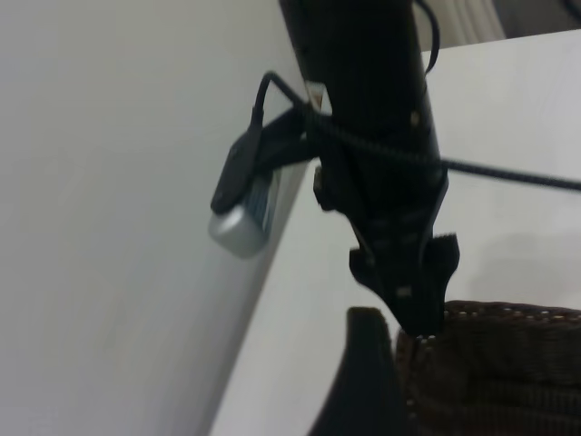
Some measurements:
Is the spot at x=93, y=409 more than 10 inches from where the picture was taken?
Yes.
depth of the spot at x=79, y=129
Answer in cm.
54.1
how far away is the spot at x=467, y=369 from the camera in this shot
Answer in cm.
49.0
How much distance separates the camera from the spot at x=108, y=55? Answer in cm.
56.4
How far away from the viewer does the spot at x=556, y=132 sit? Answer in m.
0.620
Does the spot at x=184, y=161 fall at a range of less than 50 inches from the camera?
Yes.
